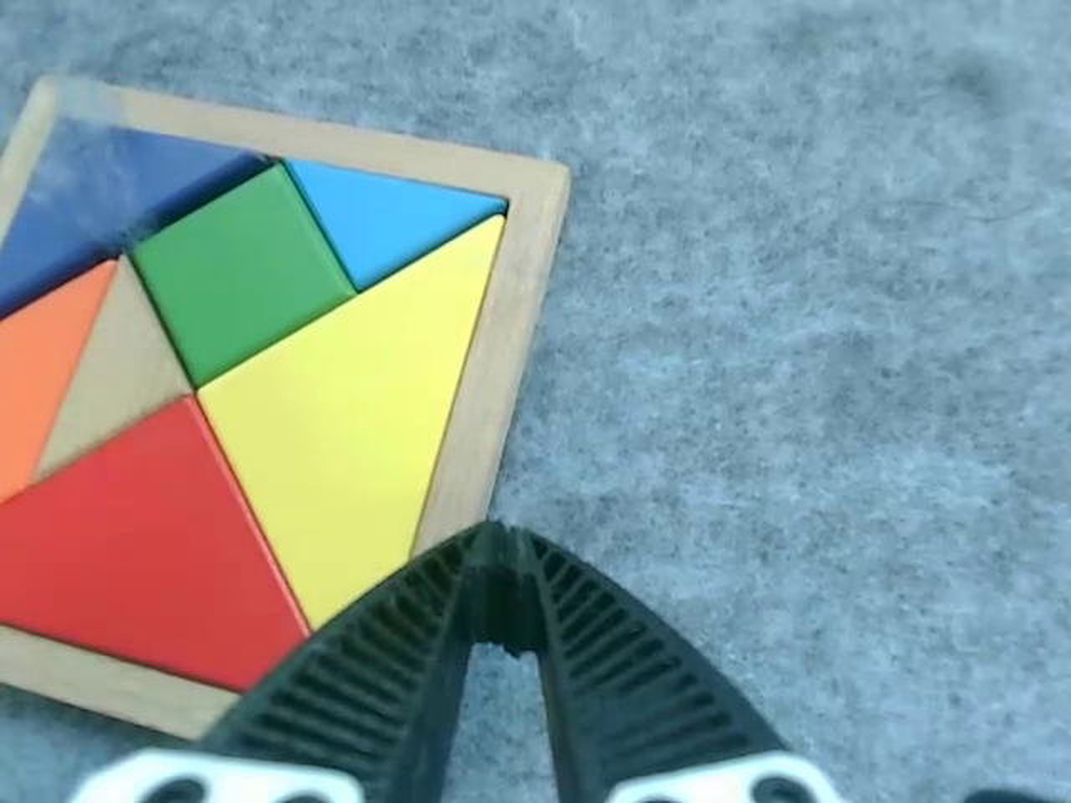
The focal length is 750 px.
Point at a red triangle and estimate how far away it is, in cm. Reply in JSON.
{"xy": [136, 556], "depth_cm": 13.6}
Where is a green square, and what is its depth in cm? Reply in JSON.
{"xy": [243, 271], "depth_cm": 14.7}
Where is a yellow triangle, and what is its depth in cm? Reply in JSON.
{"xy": [328, 422], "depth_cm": 13.9}
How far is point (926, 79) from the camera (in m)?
0.157
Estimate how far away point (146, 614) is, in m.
0.133
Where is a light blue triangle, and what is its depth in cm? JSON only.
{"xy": [380, 221], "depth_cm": 14.9}
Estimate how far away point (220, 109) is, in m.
0.157
